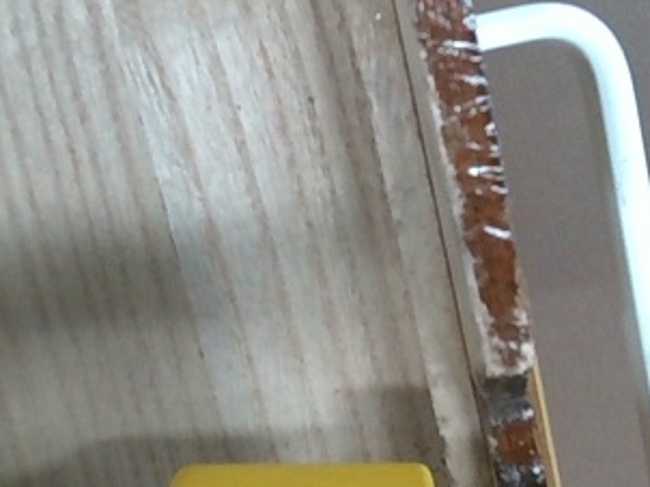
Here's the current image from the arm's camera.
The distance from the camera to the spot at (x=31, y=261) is 21.0 centimeters.
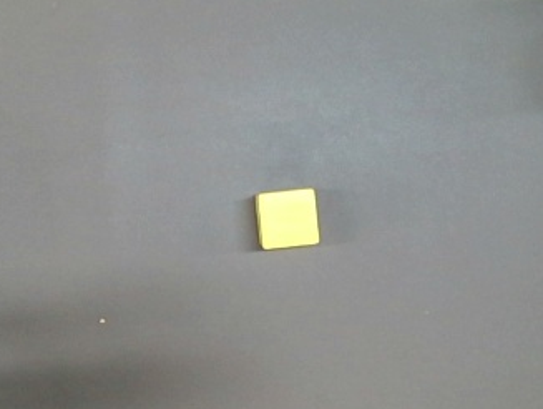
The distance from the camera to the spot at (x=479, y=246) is 62.8 centimeters.
